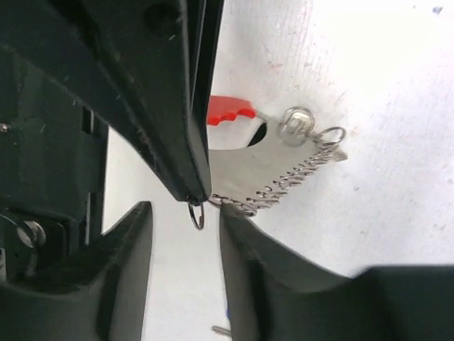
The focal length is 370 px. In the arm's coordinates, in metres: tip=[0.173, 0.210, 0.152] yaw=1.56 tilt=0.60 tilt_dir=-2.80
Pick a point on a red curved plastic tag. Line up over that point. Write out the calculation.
Red curved plastic tag: pixel (224, 109)
Going straight down, the gripper lands at: (230, 131)
Error right in the picture ≈ -0.004 m
Error up in the picture ≈ 0.020 m
Picture right, in the arm's axes = (cos(yaw), sin(yaw)) = (cos(1.56), sin(1.56)) = (0.011, 1.000)
Picture up, in the arm's axes = (-sin(yaw), cos(yaw)) = (-1.000, 0.011)
Move = error right × picture right + error up × picture up = -0.004 × (0.011, 1.000) + 0.020 × (-1.000, 0.011) = (-0.020, -0.004) m
Target = tip + move = (0.173, 0.210) + (-0.020, -0.004) = (0.153, 0.206) m
Length of the move = √((-0.020)² + (-0.004)²) = 0.02040 m
Lined up to begin with (within 0.02 m)? 0.02040 ≥ 0.02, so no
